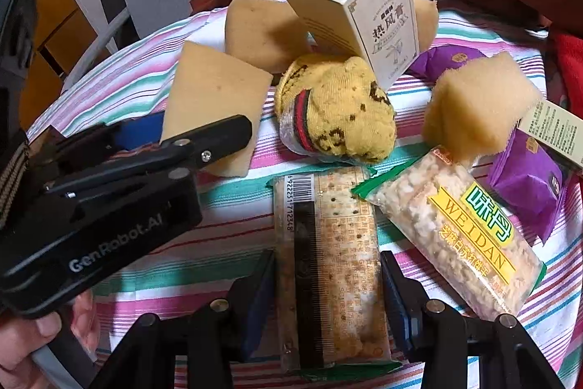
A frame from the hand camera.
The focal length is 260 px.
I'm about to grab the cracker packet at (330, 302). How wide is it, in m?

0.046 metres

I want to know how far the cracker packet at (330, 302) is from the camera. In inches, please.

3.9 inches

